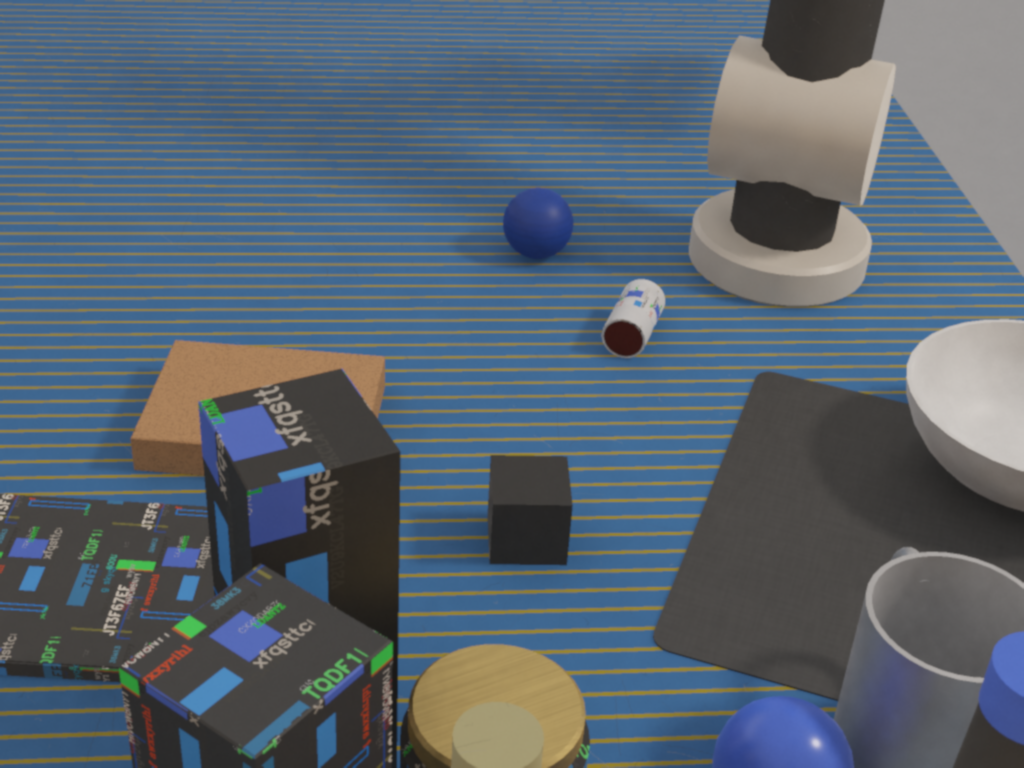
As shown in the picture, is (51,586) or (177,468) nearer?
(51,586)

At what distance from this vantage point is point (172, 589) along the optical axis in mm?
851

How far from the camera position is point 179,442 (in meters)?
0.939

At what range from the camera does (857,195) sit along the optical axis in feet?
3.652

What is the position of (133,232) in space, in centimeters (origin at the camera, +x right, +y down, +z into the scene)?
(-30.7, -12.3, 120.4)

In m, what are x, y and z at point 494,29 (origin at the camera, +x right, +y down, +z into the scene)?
(-0.019, -0.382, 1.601)

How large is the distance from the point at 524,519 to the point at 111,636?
24.3 centimetres

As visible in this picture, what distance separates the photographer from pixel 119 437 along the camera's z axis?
0.982 meters

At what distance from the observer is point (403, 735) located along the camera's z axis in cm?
67.4

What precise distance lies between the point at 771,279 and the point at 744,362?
8.7cm

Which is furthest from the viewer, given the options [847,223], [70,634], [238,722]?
[847,223]

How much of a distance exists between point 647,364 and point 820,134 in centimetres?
21.2

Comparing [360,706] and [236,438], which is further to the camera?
[236,438]

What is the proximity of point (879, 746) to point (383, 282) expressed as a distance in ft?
1.875

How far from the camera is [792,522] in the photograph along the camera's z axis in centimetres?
94.4

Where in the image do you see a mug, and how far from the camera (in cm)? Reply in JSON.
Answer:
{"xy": [936, 630], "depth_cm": 79.0}

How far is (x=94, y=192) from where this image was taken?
1.255 m

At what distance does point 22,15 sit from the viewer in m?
1.564

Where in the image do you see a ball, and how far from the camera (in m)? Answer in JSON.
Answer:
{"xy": [538, 223], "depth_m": 1.165}
